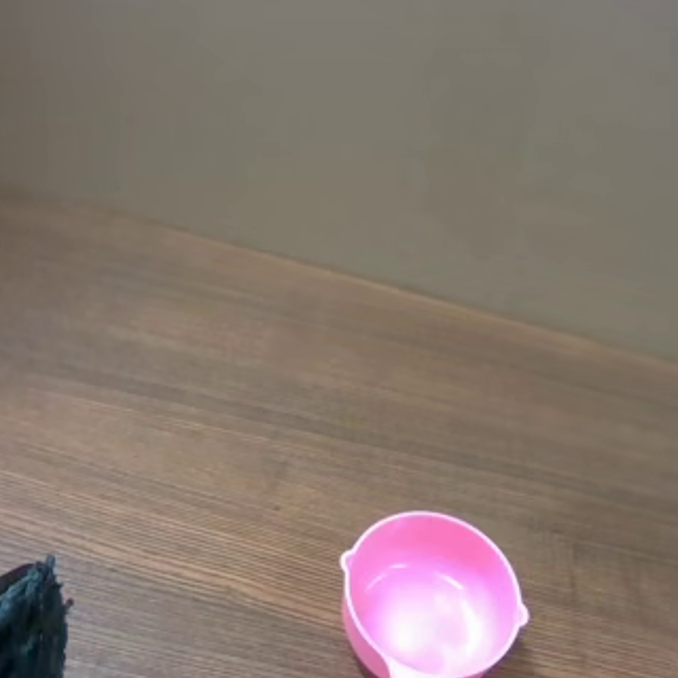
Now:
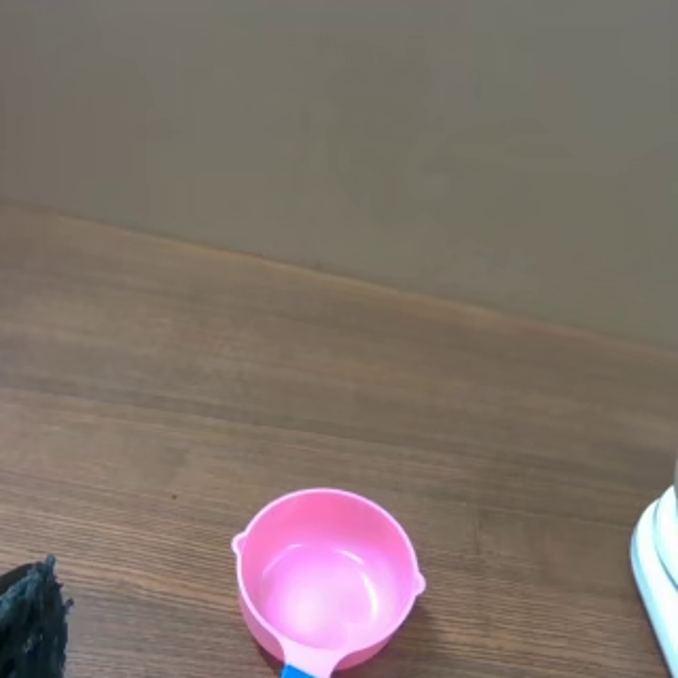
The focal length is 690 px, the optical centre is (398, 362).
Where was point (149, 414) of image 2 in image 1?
[252, 425]
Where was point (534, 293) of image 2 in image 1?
[627, 324]
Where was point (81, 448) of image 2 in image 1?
[190, 454]
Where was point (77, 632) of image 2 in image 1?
[187, 634]
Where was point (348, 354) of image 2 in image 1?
[441, 377]
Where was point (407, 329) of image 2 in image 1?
[499, 354]
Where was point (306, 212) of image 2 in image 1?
[402, 234]
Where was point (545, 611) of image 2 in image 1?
[643, 653]
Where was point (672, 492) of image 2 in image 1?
out of view
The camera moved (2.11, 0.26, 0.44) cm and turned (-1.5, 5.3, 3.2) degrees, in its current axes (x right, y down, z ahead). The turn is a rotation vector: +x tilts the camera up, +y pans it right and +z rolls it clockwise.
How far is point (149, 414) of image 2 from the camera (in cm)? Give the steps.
Match in image 1: (252, 425)
Lens distortion: small
With the camera's turn undone = (252, 425) rotated by (1.5, -5.3, -3.2) degrees = (188, 418)
Parallax in x = 188 - 149 = 39 px
Pixels from centre = 188 - 398 = -210 px
Depth = (focal length · move right - pixels from centre · move ahead) / parallax = (690 · 2.11 - (-210) · 0.44) / 39 = (1455.9 - (-92.4)) / 39 = 1548.3 / 39 = 39.7 cm
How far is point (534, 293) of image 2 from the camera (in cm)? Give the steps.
Match in image 1: (627, 324)
Lens distortion: small
With the camera's turn undone = (627, 324) rotated by (1.5, -5.3, -3.2) degrees = (556, 296)
Parallax in x = 556 - 534 = 22 px
Pixels from centre = 556 - 398 = 158 px
Depth = (focal length · move right - pixels from centre · move ahead) / parallax = (690 · 2.11 - 158 · 0.44) / 22 = (1455.9 - 69.52) / 22 = 1386.38 / 22 = 63.0 cm
